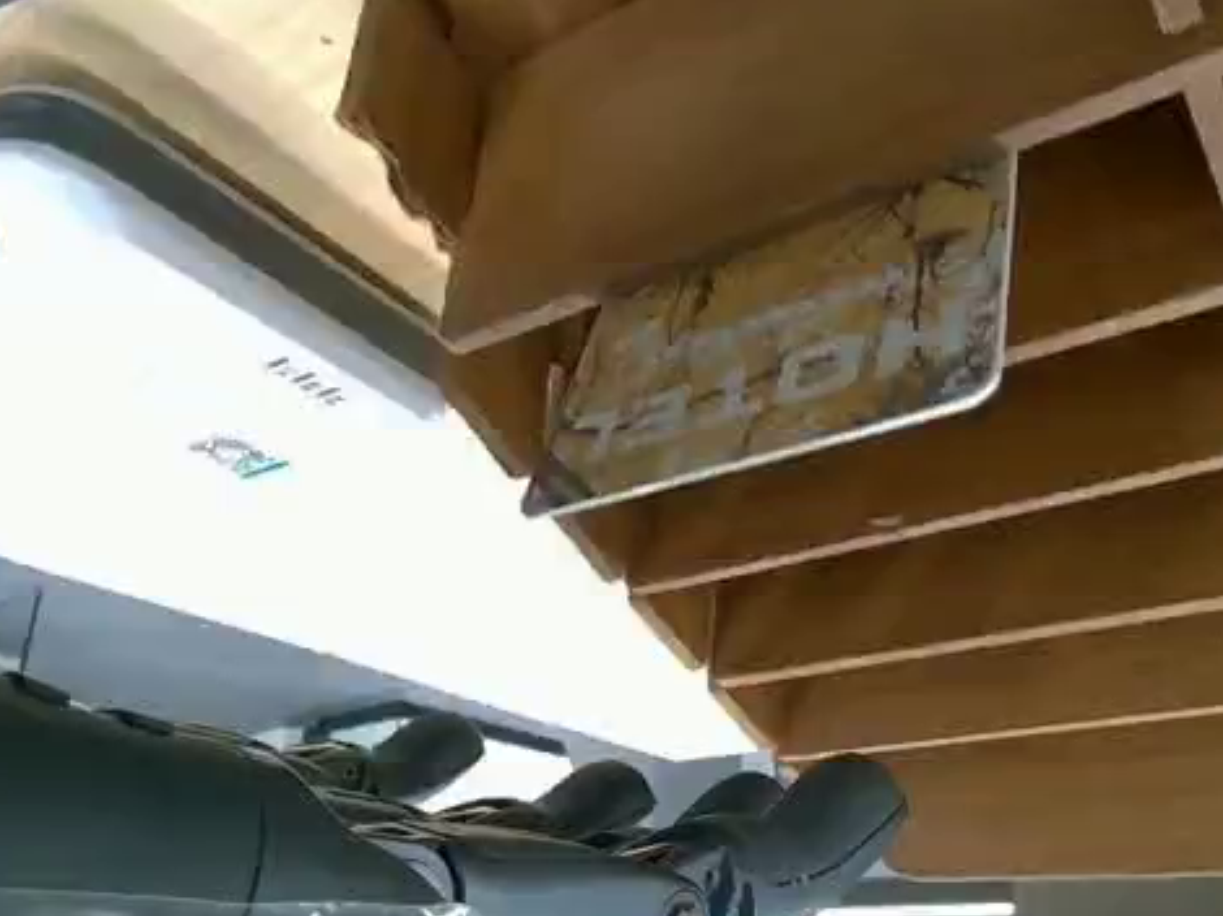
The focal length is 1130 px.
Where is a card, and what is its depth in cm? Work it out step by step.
Pixel: (784, 339)
Edge pixels: (546, 447), (1008, 270)
Apparent size = √((1008 - 546)² + (447 - 270)²) = 495 px
Physical size ≈ 5.3 cm
Distance = focal length × physical size / apparent size = 1130 × 5.3 / 495 = 12.1 cm
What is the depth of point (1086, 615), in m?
0.16
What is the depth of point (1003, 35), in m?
0.12
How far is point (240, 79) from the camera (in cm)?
22.6
